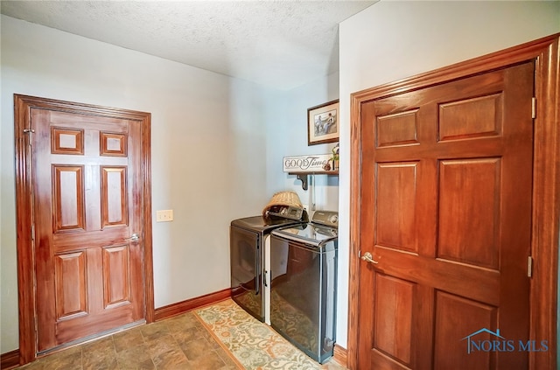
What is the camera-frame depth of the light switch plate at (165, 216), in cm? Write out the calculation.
Opposite edges: (155, 215), (173, 215)
Real size across the line of sight ≈ 18.2 cm
Size in pixels = 173 − 155 = 18 px
Focal length ≈ 240 px
Distance = focal length × real size / size in pixels = 240 × 18.2 / 18 = 242.7 cm
